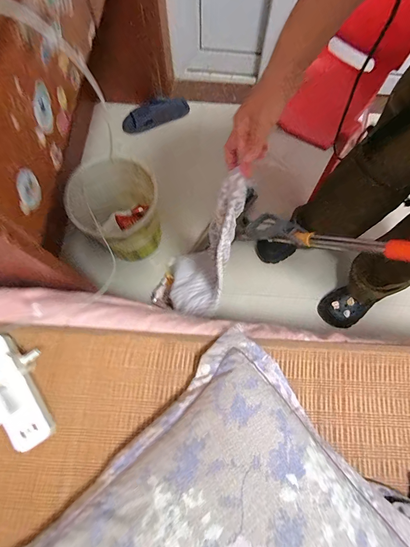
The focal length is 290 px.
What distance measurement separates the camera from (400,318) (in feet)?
3.111

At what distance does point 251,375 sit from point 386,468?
263 mm

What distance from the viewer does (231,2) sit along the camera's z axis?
1047mm

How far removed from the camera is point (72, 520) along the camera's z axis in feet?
1.280

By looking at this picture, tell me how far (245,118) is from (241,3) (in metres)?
1.078

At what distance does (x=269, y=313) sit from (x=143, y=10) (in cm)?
109.3

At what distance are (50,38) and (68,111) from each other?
0.090 metres

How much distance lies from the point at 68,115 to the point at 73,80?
2.64 inches

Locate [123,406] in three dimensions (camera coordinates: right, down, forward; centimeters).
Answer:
(-13.1, 21.4, 47.5)

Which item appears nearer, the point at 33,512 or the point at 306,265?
the point at 33,512

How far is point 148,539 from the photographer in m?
0.340

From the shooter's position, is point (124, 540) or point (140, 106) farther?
point (140, 106)

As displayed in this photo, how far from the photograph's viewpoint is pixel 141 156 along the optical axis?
120.2 centimetres

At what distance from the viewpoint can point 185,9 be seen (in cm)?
102.8

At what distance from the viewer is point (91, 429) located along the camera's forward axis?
1.522ft

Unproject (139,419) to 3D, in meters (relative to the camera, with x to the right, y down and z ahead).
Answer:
(-0.104, 0.232, 0.468)

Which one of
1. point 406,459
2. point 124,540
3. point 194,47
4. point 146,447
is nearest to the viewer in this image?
point 124,540

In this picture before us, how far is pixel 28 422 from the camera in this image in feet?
1.412

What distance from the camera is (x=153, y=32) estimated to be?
3.418ft

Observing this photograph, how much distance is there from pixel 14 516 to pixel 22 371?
0.666 feet

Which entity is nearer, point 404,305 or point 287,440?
point 287,440

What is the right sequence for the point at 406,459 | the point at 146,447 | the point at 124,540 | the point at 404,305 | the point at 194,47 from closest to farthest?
1. the point at 124,540
2. the point at 146,447
3. the point at 406,459
4. the point at 404,305
5. the point at 194,47

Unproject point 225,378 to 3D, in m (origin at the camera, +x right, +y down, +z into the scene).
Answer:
(0.029, 0.151, 0.423)
